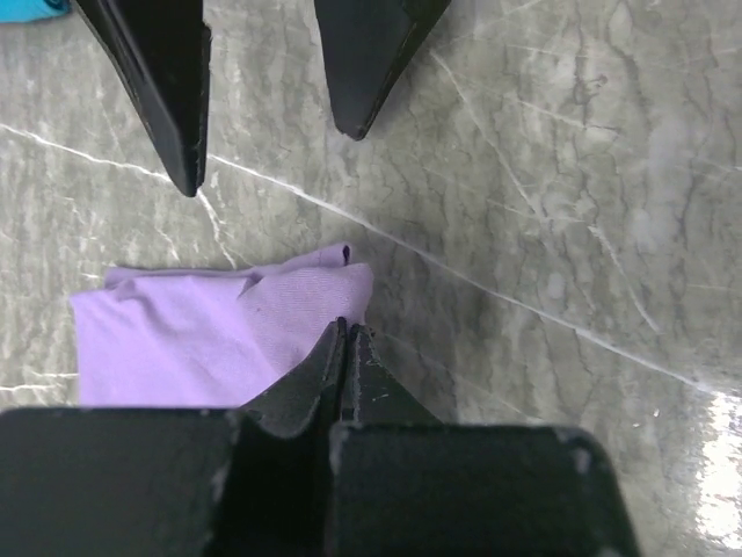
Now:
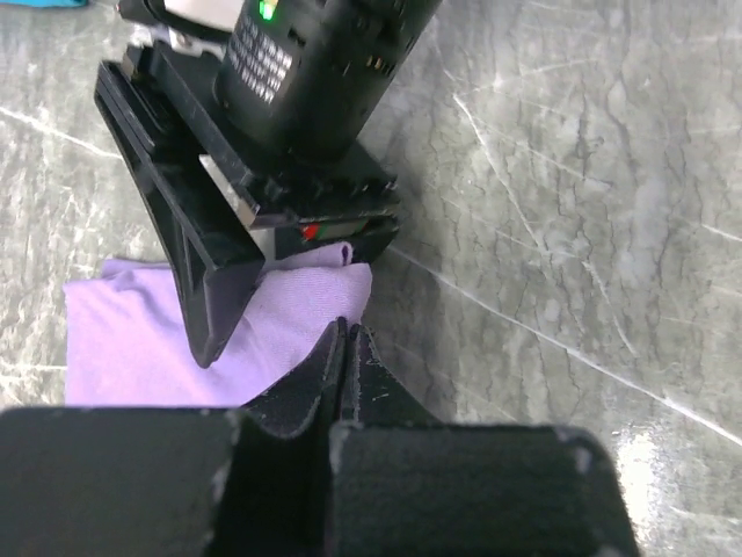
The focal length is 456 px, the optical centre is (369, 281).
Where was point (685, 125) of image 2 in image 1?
[709, 46]
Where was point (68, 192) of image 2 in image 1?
[71, 202]
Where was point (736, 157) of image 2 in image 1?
out of view
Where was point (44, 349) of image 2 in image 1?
[65, 358]
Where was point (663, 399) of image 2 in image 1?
[695, 383]
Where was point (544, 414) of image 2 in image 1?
[552, 405]
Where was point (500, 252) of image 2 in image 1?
[492, 224]
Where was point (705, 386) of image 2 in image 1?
out of view
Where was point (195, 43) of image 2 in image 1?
hidden
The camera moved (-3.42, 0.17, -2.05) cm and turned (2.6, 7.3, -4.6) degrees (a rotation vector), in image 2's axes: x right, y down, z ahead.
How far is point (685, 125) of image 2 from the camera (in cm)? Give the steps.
Match in image 1: (709, 46)
Lens distortion: small
Corrected for the turn = (709, 46) rotated by (-2.6, -7.3, 4.6) degrees = (635, 112)
Shift in x = 635 − 685 = -50 px
Pixels from centre = 635 − 369 = 266 px
Depth = (focal length × move right − pixels from centre × move ahead) / shift = (456 × (-3.42) − 266 × (-2.05)) / (-50) = (-1559.52 − (-545.3)) / (-50) = -1014.22 / (-50) = 20.3 cm
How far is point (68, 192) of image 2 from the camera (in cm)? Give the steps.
Match in image 1: (71, 202)
Lens distortion: small
Corrected for the turn = (71, 202) rotated by (-2.6, -7.3, 4.6) degrees = (-9, 188)
Shift in x = -9 − 68 = -77 px
Pixels from centre = -9 − 369 = -378 px
Depth = (focal length × move right − pixels from centre × move ahead) / shift = (456 × (-3.42) − (-378) × (-2.05)) / (-77) = (-1559.52 − 774.9) / (-77) = -2334.42 / (-77) = 30.3 cm
